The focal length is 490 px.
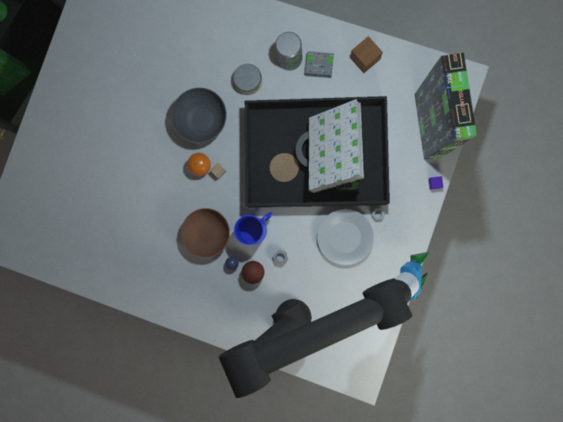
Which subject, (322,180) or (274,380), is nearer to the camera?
(322,180)

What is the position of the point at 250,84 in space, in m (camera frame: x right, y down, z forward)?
(-0.089, -0.371, 1.444)

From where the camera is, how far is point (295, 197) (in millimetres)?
1449

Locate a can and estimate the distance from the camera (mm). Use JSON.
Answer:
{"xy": [248, 79], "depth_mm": 1446}

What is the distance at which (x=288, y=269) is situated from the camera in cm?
144.1

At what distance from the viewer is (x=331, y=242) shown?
1.43m

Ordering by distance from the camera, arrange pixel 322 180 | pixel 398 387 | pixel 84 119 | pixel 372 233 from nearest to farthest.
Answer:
pixel 322 180
pixel 372 233
pixel 84 119
pixel 398 387

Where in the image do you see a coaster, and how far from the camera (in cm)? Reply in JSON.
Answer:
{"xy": [283, 167], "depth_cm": 145.2}

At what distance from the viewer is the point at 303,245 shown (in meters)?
1.44

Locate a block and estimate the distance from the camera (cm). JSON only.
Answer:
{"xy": [366, 54], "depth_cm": 139.9}

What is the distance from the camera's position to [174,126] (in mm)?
1426

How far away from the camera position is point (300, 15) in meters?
1.48

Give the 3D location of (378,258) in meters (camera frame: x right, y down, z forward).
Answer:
(0.279, 0.137, 1.427)

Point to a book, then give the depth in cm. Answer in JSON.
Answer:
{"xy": [336, 147], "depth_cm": 131.2}

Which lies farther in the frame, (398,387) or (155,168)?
(398,387)

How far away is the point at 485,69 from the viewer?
4.717ft

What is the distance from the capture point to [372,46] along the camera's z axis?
1.40 metres

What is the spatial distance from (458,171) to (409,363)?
81.6 centimetres

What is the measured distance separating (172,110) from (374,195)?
633 mm

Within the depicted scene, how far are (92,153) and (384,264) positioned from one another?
3.059 ft

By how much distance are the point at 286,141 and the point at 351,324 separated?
2.062 ft
